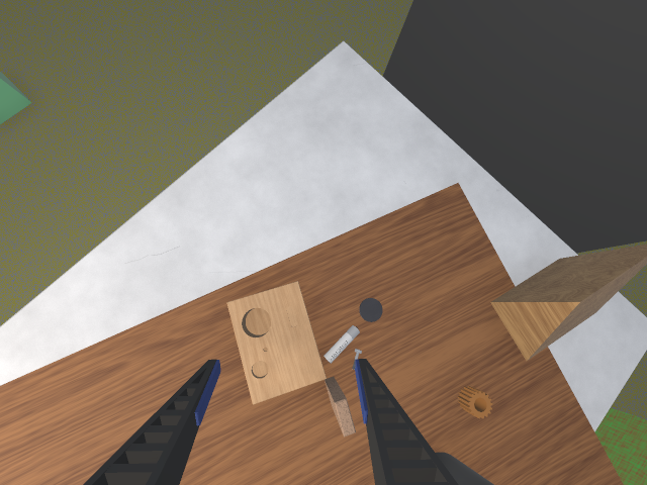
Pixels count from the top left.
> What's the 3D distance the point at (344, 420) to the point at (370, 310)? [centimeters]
Around 12 cm
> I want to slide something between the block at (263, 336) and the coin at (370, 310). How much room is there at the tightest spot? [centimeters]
Around 6 cm
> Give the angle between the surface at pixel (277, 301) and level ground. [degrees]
Around 0°
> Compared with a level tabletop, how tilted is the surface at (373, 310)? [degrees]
Around 0°
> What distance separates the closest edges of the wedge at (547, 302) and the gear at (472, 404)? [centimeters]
Around 7 cm
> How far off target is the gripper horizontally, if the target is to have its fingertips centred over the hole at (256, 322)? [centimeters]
Around 3 cm
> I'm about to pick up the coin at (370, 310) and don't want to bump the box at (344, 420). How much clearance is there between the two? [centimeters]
Around 7 cm
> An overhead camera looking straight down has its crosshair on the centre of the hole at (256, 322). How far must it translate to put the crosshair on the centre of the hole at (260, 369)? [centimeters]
Around 4 cm
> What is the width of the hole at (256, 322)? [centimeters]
Around 3 cm
